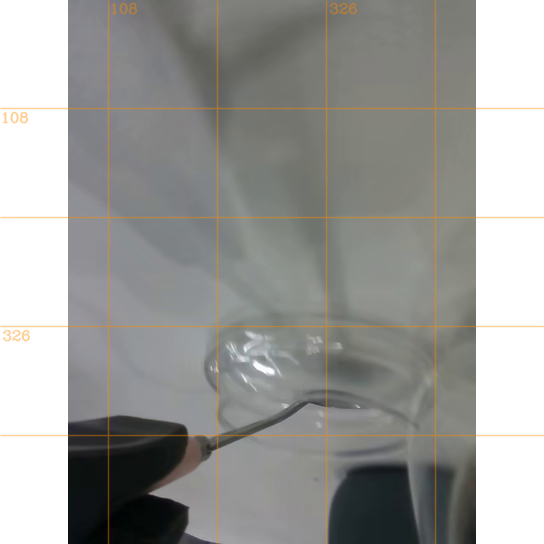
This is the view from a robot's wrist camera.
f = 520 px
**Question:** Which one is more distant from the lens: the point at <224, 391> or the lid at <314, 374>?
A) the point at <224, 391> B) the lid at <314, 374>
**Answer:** A)

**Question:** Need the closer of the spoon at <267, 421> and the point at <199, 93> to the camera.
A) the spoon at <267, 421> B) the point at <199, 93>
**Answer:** B)

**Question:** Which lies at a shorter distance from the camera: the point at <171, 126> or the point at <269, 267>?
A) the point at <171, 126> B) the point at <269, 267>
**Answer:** A)

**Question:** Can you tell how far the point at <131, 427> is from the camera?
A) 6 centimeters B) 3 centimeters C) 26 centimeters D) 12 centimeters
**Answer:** D)

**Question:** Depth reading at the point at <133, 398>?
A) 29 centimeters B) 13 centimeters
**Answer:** A)

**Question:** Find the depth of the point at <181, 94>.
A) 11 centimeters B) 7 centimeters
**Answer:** A)

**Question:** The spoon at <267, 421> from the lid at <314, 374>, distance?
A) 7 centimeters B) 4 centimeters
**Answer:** A)

